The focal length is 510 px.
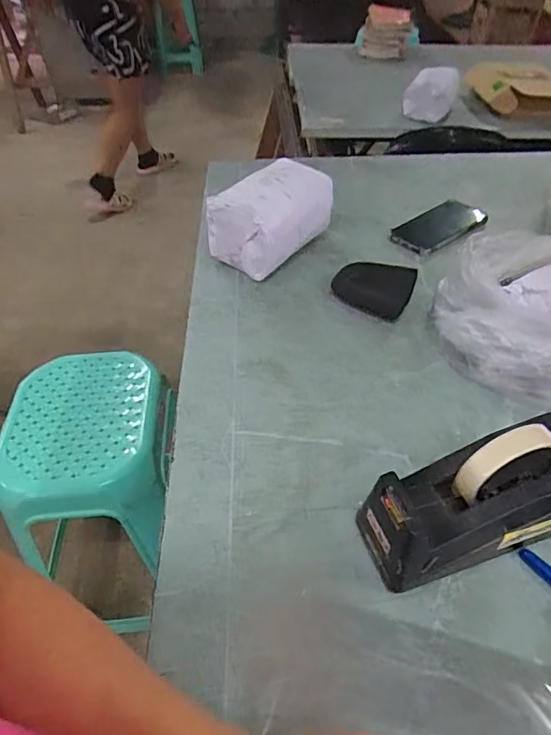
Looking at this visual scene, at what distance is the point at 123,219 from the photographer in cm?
266.1

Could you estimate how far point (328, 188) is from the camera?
769 mm

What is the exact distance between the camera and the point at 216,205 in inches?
28.66

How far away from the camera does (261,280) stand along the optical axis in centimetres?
76.1

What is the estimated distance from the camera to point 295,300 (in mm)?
731

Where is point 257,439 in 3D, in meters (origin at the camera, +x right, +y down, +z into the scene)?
(-0.019, 0.078, 0.553)

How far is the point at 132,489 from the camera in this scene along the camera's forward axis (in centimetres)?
84.7

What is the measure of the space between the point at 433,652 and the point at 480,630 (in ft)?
0.146

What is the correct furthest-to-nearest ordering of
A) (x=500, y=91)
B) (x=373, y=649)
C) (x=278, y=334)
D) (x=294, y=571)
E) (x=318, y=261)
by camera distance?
(x=500, y=91), (x=318, y=261), (x=278, y=334), (x=294, y=571), (x=373, y=649)

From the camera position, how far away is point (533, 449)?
39.6 centimetres

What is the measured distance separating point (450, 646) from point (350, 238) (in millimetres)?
637

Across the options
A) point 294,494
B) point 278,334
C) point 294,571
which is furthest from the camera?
point 278,334

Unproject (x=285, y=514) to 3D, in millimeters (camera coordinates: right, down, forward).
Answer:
(10, 141, 488)

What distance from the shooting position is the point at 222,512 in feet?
1.613

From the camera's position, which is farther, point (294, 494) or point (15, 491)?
point (15, 491)

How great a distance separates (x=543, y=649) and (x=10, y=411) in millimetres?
896

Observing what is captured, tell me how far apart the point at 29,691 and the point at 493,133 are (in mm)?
1820

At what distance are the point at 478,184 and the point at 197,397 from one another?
0.732m

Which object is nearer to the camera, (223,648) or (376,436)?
(223,648)

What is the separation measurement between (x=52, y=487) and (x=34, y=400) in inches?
8.05

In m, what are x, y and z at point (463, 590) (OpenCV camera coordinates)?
(0.161, 0.191, 0.437)

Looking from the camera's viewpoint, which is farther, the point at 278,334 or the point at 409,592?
the point at 278,334

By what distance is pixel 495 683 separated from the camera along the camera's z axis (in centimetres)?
39.0
